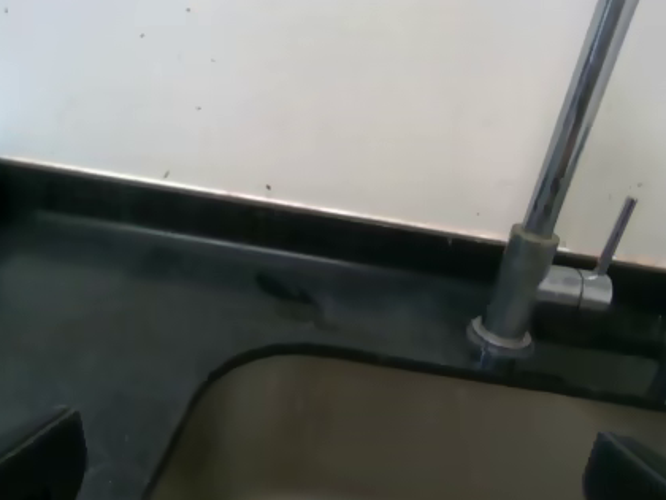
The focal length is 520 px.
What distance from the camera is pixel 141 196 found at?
0.497 m

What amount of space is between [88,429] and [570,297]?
1.139ft

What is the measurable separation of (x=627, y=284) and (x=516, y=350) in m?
0.170

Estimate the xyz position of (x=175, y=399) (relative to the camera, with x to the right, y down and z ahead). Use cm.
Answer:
(-9.8, 9.3, 32.0)

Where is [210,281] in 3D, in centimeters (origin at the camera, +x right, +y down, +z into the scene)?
(-10.6, 2.8, 44.7)

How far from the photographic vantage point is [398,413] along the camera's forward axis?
36.9cm

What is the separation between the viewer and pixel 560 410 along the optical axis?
1.247 feet

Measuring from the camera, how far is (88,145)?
49.5 centimetres

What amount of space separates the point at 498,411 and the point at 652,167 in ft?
0.888

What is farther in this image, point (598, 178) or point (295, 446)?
point (598, 178)

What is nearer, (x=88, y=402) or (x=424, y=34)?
(x=88, y=402)

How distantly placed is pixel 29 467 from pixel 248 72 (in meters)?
0.422

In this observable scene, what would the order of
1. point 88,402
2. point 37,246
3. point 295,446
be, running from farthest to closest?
point 37,246 → point 295,446 → point 88,402

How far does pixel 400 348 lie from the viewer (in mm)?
397

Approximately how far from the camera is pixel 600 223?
1.611ft

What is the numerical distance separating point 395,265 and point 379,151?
0.110m

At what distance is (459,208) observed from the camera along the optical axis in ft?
1.612

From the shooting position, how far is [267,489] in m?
0.318

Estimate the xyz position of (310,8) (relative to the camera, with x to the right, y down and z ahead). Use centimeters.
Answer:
(-1.9, -19.8, 43.2)

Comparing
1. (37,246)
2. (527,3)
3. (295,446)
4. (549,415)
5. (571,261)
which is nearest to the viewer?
(295,446)

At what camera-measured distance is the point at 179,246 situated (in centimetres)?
49.4

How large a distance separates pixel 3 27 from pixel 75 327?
0.932 ft

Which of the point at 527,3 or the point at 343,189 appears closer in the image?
the point at 527,3
